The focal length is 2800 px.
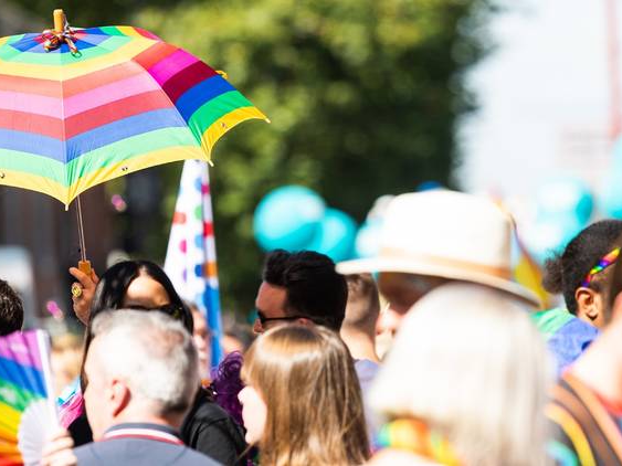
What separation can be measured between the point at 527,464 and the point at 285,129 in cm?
3584

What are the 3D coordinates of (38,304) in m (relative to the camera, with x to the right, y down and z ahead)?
(-5.87, 1.53, 60.16)

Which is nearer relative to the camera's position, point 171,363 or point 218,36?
point 171,363

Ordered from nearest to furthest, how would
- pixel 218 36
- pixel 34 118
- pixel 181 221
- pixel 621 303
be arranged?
1. pixel 621 303
2. pixel 34 118
3. pixel 181 221
4. pixel 218 36

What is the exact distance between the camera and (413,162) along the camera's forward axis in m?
48.4

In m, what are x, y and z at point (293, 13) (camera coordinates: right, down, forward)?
(-0.27, -3.31, 42.25)

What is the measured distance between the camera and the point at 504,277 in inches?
284

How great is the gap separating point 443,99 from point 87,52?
36476 mm

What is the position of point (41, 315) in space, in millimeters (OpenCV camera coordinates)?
(-5522, 1686, 57255)

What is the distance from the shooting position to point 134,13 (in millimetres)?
46455

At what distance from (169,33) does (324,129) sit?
3.10 metres

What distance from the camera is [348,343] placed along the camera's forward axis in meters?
10.3

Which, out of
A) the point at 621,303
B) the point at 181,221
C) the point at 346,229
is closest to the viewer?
the point at 621,303

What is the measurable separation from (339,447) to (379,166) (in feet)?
128

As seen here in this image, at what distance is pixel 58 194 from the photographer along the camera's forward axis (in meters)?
9.47

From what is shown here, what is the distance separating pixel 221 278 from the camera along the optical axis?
44.1 m

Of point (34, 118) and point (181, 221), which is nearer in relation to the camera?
point (34, 118)

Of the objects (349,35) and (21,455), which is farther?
(349,35)

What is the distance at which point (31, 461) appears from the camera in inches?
266

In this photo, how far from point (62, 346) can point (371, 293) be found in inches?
217

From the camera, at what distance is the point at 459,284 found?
280 inches

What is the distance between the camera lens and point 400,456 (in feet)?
18.9

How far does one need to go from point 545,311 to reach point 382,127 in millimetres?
35201
